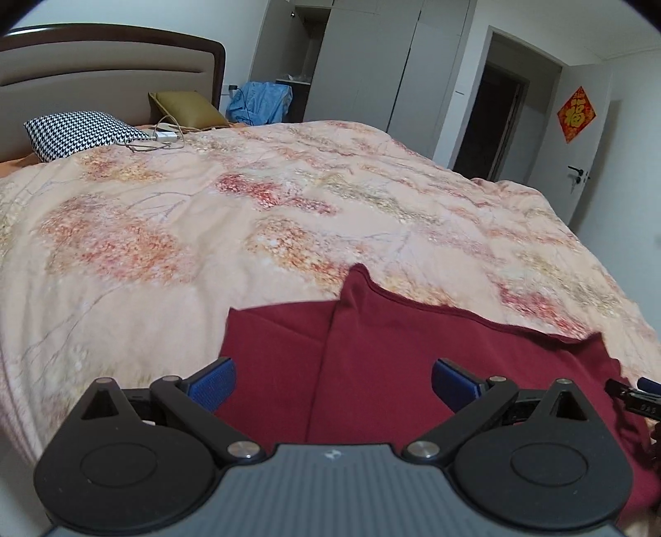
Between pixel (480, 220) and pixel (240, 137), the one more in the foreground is pixel (480, 220).
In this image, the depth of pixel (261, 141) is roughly 89.0 centimeters.
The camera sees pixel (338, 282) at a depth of 33.0 centimeters.
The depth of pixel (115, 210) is 33.0 centimeters.
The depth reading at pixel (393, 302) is 31.6 centimeters.
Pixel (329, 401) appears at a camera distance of 20.1 centimeters.
